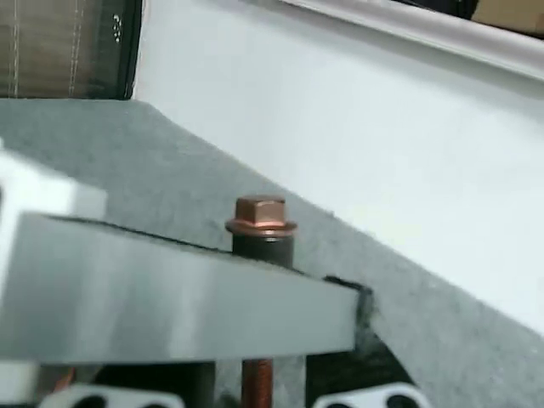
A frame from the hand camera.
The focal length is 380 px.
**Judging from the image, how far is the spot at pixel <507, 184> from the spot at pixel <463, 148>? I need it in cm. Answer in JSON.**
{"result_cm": 5.9}

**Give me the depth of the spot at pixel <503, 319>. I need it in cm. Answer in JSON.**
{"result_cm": 41.9}

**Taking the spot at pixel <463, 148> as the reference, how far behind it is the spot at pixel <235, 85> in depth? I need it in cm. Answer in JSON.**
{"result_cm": 16.1}

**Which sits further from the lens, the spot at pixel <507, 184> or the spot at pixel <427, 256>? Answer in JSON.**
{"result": "spot at pixel <427, 256>"}

